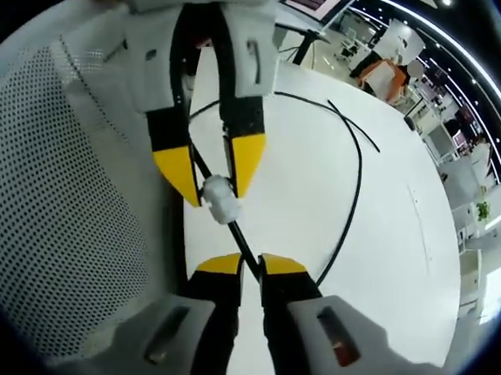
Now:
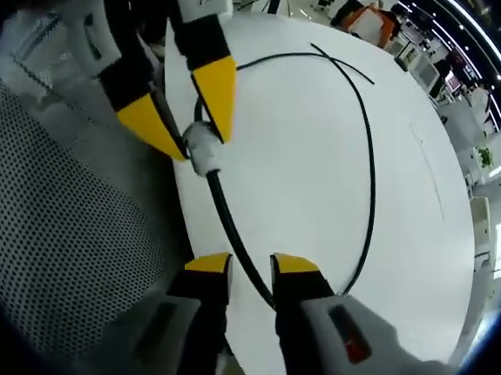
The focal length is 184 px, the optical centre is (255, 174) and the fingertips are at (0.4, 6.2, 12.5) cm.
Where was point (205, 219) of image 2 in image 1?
[196, 243]
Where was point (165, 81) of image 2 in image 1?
[189, 112]
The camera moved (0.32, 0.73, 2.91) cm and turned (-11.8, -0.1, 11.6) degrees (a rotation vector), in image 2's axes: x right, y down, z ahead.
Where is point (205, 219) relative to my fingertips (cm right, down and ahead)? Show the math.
In image 1: (196, 243)
Lens distortion: too large to triangulate
Estimated depth ≈ 17.6 cm
Right of the camera ≈ -5.0 cm
Down from the camera ≈ 4.5 cm
Offset = (right, down, depth) - fingertips = (-5.0, 4.5, 17.6) - (0.4, 6.2, 12.5) = (-5.4, -1.7, 5.1) cm
If I closed now, would that point be between the fingertips? no
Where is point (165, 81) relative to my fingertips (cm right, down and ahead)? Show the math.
In image 1: (189, 112)
Lens distortion: too large to triangulate
Estimated depth ≈ 22.5 cm
Right of the camera ≈ -13.4 cm
Down from the camera ≈ -13.9 cm
Offset = (right, down, depth) - fingertips = (-13.4, -13.9, 22.5) - (0.4, 6.2, 12.5) = (-13.8, -20.1, 10.0) cm
If I closed now, would that point be between the fingertips? no
